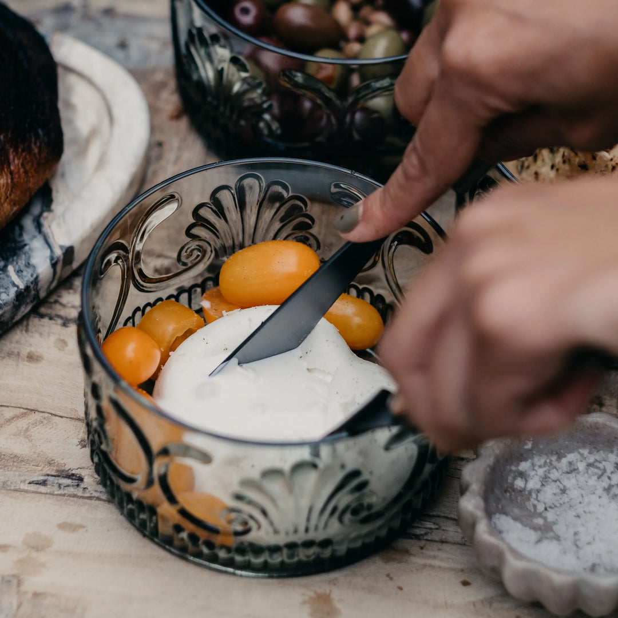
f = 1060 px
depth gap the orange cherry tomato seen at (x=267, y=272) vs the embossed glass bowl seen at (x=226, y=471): 65 millimeters
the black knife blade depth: 363 millimeters
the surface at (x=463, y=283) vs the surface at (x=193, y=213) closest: the surface at (x=463, y=283)
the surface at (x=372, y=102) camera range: 434 millimeters
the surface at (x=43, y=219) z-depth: 437 millimeters
